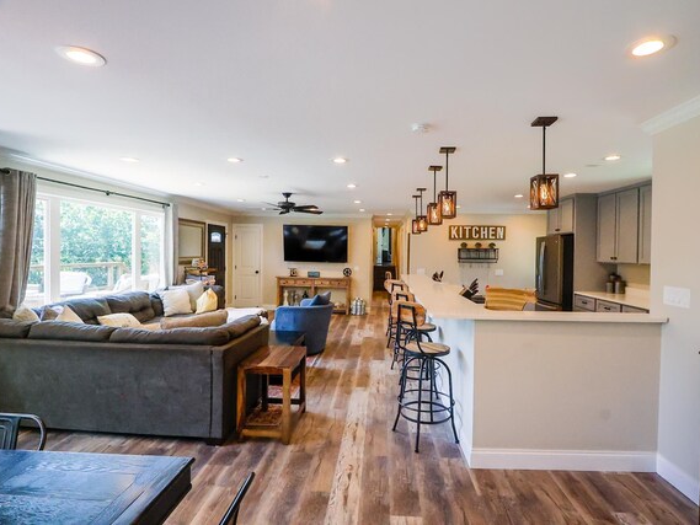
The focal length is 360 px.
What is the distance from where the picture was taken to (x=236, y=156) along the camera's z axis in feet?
11.5

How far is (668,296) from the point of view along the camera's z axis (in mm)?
2235

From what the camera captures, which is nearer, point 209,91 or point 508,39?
point 508,39

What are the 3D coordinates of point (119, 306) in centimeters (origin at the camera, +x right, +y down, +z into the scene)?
(-295, 57, 475)

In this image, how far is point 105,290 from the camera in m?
5.14

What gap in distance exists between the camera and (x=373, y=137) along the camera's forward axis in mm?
2774

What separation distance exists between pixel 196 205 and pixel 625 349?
7.01 m

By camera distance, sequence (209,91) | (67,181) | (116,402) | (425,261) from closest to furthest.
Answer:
(209,91) < (116,402) < (67,181) < (425,261)

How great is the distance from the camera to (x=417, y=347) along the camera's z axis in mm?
2863

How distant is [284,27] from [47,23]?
940 mm

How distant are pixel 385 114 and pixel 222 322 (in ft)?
7.34

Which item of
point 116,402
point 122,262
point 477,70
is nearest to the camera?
point 477,70

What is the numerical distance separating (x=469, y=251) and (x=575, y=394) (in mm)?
4946

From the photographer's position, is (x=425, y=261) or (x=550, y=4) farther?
(x=425, y=261)

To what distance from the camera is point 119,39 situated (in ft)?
5.14

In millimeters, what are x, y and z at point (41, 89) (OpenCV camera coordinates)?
(-1733, -976, 2098)

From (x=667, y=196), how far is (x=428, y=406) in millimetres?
2546

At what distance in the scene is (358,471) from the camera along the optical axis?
7.79 ft

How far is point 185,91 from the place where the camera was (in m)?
2.07

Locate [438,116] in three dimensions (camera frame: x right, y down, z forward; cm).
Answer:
(58, -95, 230)

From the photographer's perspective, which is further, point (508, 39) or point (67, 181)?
point (67, 181)

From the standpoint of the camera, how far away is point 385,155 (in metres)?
3.28

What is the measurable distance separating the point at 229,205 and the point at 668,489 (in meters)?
7.35
